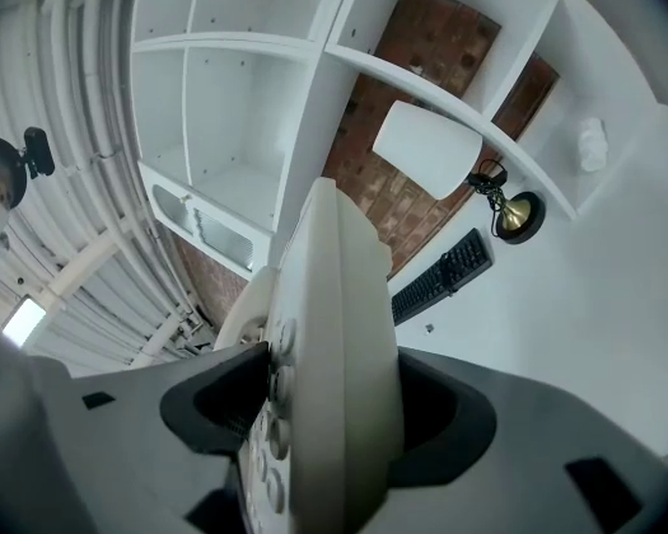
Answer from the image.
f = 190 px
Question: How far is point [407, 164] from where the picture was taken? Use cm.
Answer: 32.4 cm.

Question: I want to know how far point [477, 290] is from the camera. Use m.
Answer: 0.407 m.

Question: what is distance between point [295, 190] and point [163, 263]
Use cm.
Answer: 193.3 cm.

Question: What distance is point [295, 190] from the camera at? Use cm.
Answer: 44.8 cm.

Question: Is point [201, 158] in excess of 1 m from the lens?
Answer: No.

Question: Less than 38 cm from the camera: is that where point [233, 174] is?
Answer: No.

